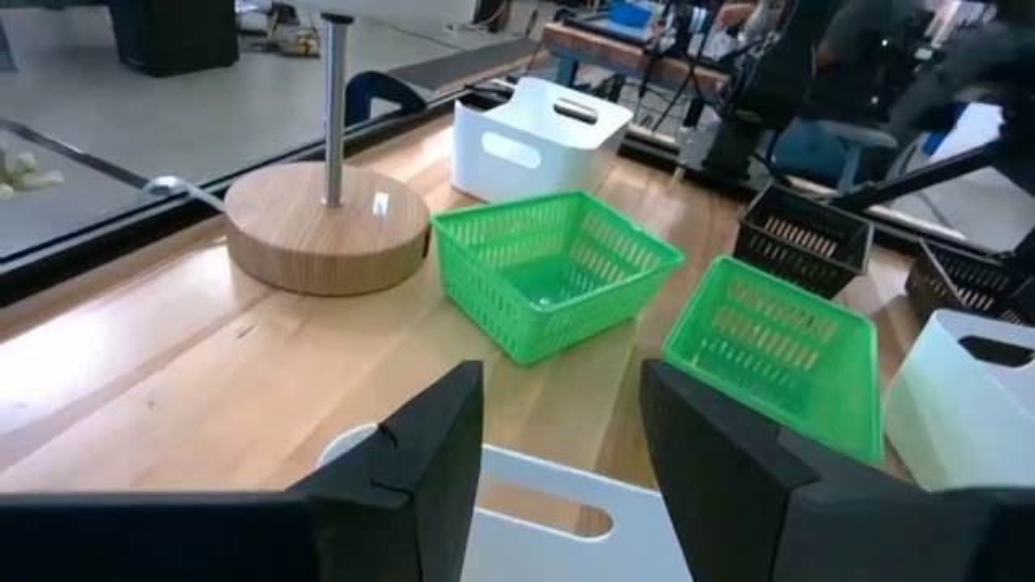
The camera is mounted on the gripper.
Does the green basket located at [555, 267] have a width larger than 10 cm?
=> yes
the depth at the black basket located at [828, 233], in centimetres?
=> 55.9 cm
Could you estimate how far the white basket located at [529, 152] is from the camera, in centimetres?
=> 46.7 cm
